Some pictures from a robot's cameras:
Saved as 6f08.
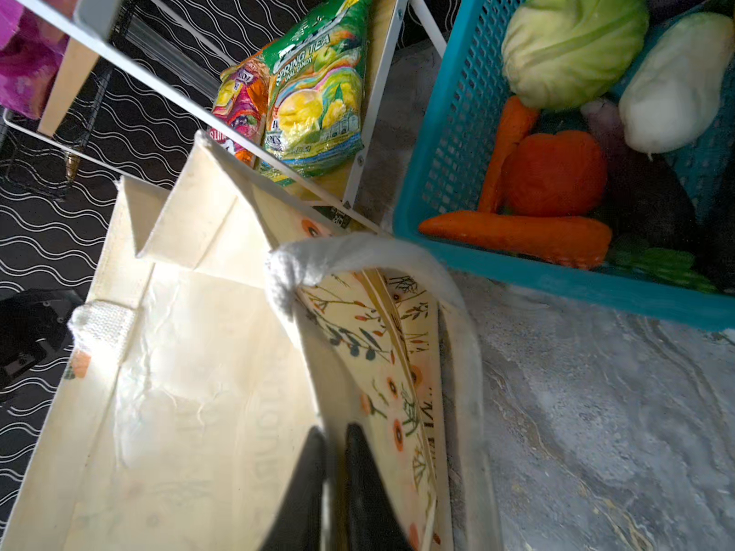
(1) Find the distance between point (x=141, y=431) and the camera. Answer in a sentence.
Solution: The camera is 0.223 m from point (x=141, y=431).
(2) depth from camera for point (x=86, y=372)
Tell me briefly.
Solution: Depth: 0.221 m.
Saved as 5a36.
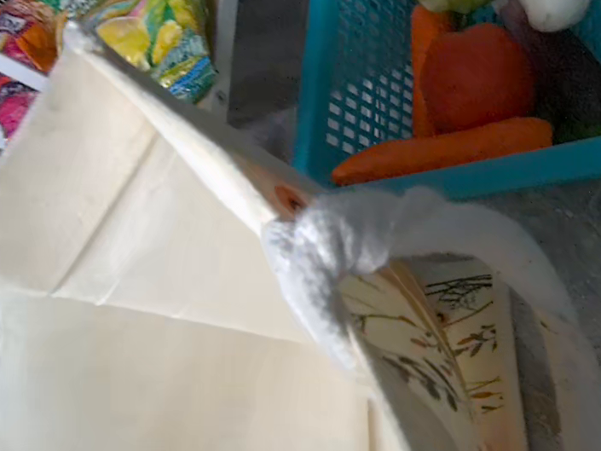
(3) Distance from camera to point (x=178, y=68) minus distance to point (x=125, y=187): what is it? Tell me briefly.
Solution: 0.136 m farther.
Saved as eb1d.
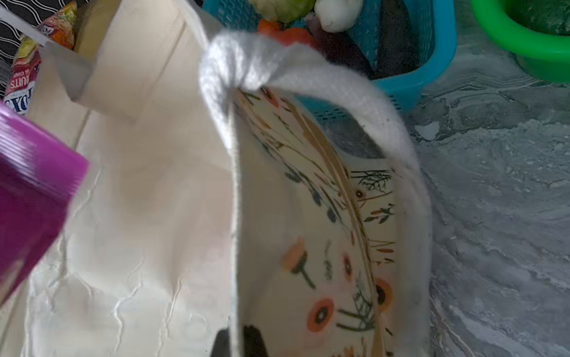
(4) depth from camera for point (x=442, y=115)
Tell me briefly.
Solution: 0.358 m.
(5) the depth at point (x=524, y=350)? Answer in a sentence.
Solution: It's about 0.285 m away.
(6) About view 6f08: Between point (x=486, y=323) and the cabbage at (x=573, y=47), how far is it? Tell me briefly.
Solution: Roughly 0.223 m in a straight line.
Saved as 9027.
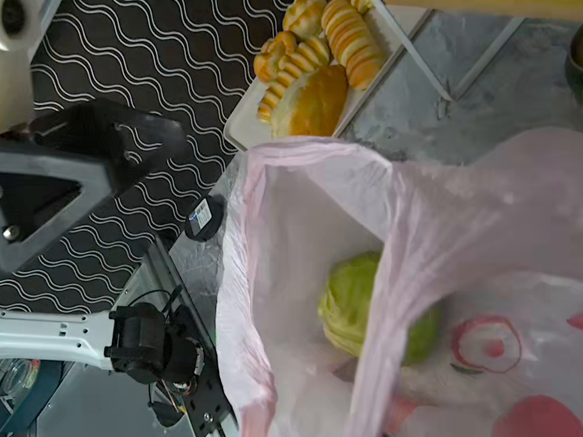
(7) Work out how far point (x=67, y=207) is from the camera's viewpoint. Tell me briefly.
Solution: 0.169 m from the camera.
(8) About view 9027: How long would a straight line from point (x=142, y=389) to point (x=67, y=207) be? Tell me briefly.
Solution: Best guess: 0.553 m.
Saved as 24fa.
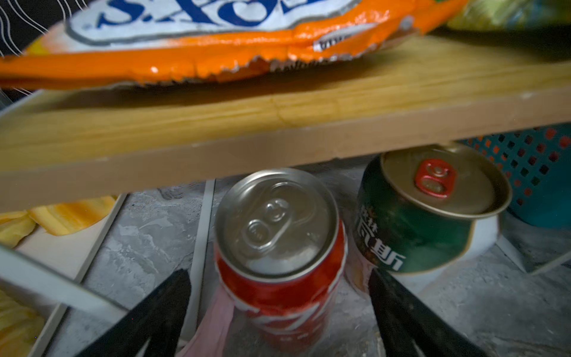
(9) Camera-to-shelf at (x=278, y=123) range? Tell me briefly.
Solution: About 0.052 m from the camera.
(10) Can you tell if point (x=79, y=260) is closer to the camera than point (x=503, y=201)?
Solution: No.
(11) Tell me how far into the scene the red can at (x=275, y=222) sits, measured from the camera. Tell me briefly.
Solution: Somewhere near 0.085 m.
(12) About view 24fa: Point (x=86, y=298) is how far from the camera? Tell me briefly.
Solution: Somewhere near 0.081 m.
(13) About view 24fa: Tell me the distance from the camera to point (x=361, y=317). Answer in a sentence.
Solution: The depth is 0.154 m.
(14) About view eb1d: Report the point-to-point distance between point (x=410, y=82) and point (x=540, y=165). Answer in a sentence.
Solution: I'd say 0.136 m.
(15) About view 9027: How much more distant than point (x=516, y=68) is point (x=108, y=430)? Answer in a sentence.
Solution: My estimate is 0.148 m.
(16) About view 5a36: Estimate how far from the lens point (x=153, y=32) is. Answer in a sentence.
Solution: The depth is 0.354 m.
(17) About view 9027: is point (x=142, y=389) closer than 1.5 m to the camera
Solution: Yes.
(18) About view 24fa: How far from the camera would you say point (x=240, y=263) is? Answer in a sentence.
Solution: Point (x=240, y=263) sits about 0.076 m away.
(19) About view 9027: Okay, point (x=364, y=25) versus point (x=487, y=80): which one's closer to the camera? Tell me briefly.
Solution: Closer: point (x=487, y=80)
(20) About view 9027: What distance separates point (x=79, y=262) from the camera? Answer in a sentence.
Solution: I'd estimate 0.715 m.
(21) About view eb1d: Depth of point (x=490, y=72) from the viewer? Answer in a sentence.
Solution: It's 0.351 m away.
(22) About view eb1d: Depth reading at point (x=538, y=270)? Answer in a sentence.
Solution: That's 0.296 m.
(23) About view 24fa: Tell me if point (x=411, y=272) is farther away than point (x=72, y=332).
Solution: No.
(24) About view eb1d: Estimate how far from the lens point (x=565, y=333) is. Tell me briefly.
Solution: 0.280 m, roughly.
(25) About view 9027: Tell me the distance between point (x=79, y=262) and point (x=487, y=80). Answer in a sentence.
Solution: It comes to 0.691 m.
